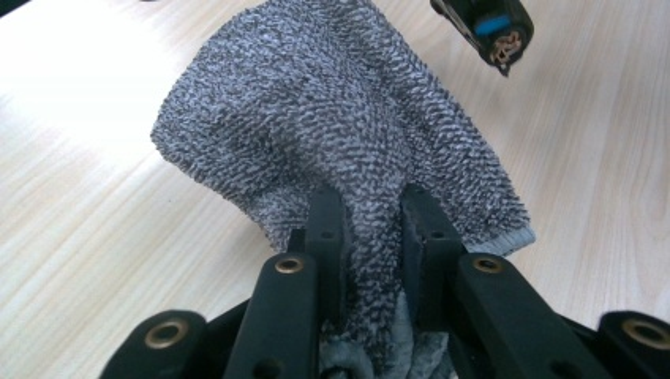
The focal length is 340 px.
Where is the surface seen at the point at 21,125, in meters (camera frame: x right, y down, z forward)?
(-0.225, -0.046, 0.244)

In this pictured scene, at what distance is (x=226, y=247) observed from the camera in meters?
0.20

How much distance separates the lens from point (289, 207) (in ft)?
0.34

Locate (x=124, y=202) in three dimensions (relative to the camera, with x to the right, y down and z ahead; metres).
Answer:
(-0.131, 0.008, 0.212)

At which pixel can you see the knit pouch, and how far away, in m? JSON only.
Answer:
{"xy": [340, 119], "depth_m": 0.089}

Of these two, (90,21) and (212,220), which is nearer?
(212,220)

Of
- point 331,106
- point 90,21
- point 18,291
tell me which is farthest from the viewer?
point 90,21

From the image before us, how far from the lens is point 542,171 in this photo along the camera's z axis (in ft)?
0.72

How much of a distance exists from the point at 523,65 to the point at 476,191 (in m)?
0.23

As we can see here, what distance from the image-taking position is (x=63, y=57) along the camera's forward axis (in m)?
0.28

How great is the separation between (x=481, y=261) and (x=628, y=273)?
0.591 feet

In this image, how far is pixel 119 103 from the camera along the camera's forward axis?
0.25 m

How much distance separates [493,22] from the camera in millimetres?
162

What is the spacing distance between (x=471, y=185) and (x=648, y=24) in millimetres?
335

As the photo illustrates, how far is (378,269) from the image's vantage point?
0.08 metres

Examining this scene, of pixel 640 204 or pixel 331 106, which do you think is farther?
pixel 640 204

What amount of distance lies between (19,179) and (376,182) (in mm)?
254

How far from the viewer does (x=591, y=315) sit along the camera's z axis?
178 millimetres
